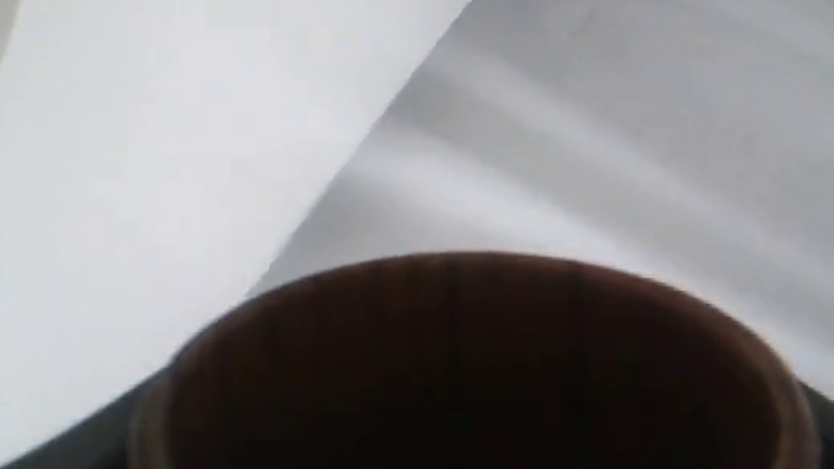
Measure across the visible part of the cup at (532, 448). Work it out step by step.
True size ~ 7.4 cm
Endpoints: (129, 448), (818, 448)
Apparent size = 818 - 129 = 689 px
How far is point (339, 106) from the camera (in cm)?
53.1
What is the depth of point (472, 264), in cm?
12.3
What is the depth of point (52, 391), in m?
0.342
